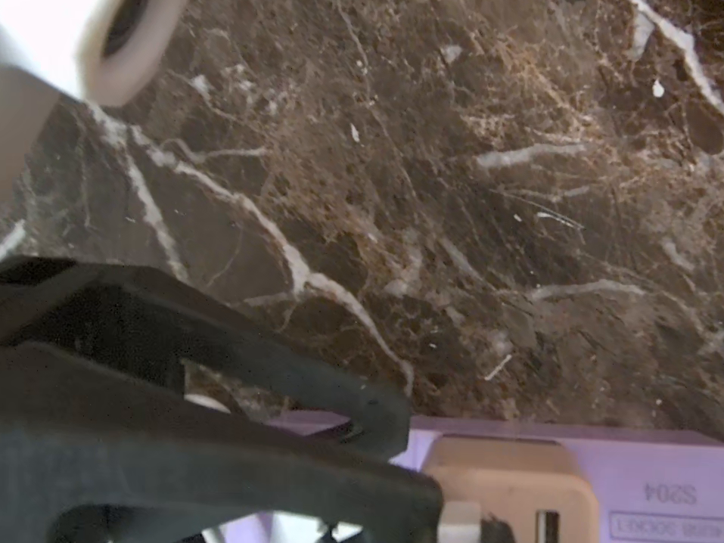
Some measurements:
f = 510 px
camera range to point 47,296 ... 11.5 centimetres
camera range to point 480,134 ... 19.6 centimetres
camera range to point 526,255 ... 18.4 centimetres
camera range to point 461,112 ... 19.9 centimetres
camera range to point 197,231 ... 21.9 centimetres
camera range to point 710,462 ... 13.0 centimetres
